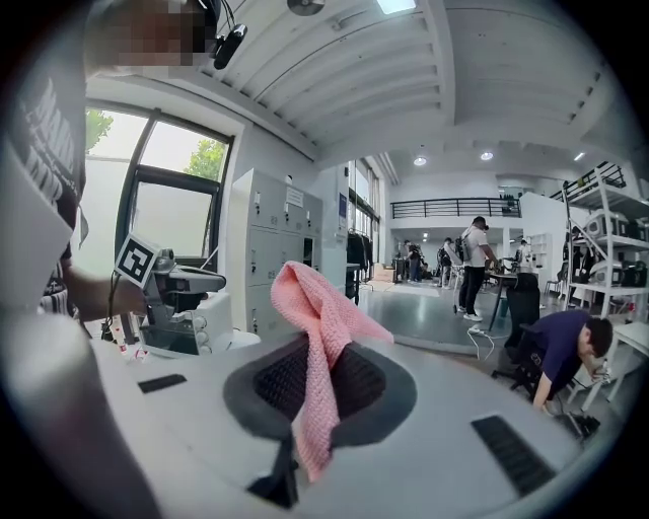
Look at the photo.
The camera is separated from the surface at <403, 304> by 270 centimeters.
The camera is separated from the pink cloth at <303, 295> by 11 centimeters.
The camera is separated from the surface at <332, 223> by 268 centimeters.
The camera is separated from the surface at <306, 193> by 149 centimeters.
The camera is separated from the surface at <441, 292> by 338 centimeters.
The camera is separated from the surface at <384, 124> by 149 centimeters.
